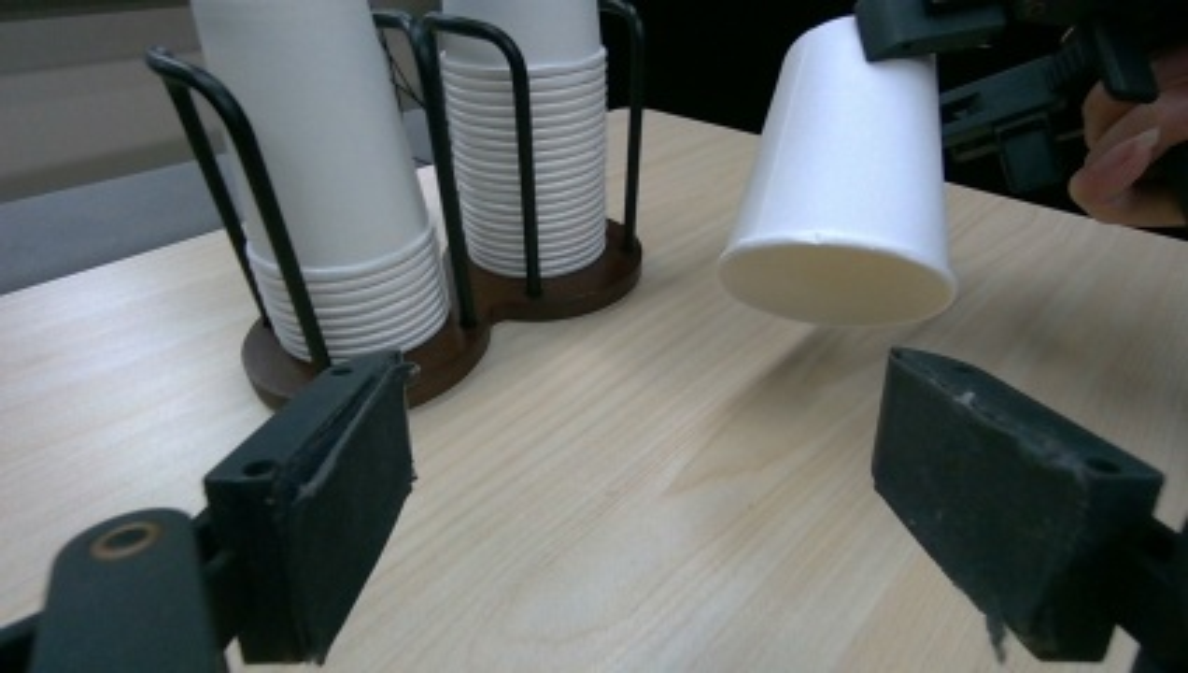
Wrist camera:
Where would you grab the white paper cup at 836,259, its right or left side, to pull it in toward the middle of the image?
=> Left.
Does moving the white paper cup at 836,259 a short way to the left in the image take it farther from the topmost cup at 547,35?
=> No.
